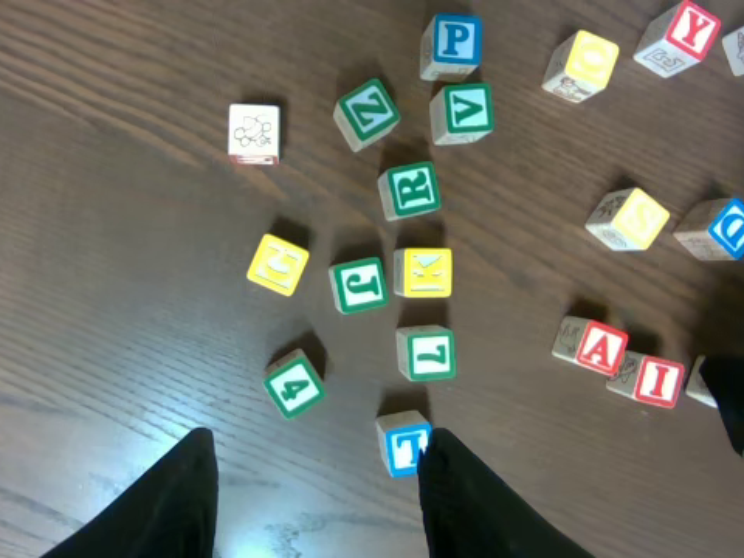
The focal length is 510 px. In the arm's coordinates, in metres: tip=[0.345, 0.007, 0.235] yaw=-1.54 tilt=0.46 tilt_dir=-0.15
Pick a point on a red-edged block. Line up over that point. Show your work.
Red-edged block: at (661, 372)
Going straight down, the gripper lands at: (280, 328)
Error right in the picture ~ 0.246 m
Error up in the picture ~ -0.025 m
Picture right, in the arm's axes = (cos(yaw), sin(yaw)) = (cos(-1.54), sin(-1.54)) = (0.031, -1.000)
Picture up, in the arm's axes = (-sin(yaw), cos(yaw)) = (1.000, 0.031)
Move = error right * picture right + error up * picture up = 0.246 * (0.031, -1.000) + (-0.025) * (1.000, 0.031) = (-0.017, -0.247) m
New position = tip + move = (0.345, 0.007) + (-0.017, -0.247) = (0.328, -0.240) m
Length of the move = sqrt((-0.017)**2 + (-0.247)**2) = 0.248 m
Lined up already (within 0.02 m)? 0.248 >= 0.02, so no
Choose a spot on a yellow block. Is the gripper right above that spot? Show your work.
Yellow block: at (275, 268)
Going straight down, the gripper lands at: (280, 328)
Error right in the picture ~ -0.005 m
Error up in the picture ~ 0.039 m
Picture right, in the arm's axes = (cos(yaw), sin(yaw)) = (cos(-1.54), sin(-1.54)) = (0.031, -1.000)
Picture up, in the arm's axes = (-sin(yaw), cos(yaw)) = (1.000, 0.031)
Move = error right * picture right + error up * picture up = -0.005 * (0.031, -1.000) + 0.039 * (1.000, 0.031) = (0.039, 0.006) m
New position = tip + move = (0.345, 0.007) + (0.039, 0.006) = (0.384, 0.013) m
Length of the move = sqrt(0.039**2 + 0.006**2) = 0.039 m
Lined up (within 0.02 m)? 0.039 >= 0.02, so no
